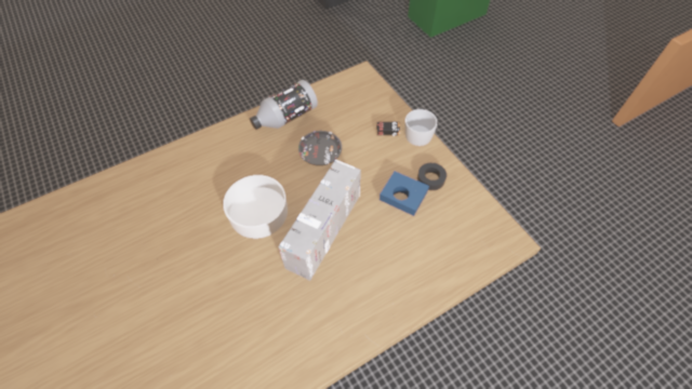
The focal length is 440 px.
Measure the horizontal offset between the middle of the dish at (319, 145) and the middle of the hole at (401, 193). 8.2 inches.
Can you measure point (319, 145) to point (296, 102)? 4.2 inches.
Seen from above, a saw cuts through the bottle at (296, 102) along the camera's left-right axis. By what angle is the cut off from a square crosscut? 53°.
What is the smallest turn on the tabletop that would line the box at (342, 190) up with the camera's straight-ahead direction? 27°.
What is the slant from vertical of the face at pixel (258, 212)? 90°.
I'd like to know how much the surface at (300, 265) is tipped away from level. 90°.
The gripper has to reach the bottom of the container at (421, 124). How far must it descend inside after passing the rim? 1.8 inches.
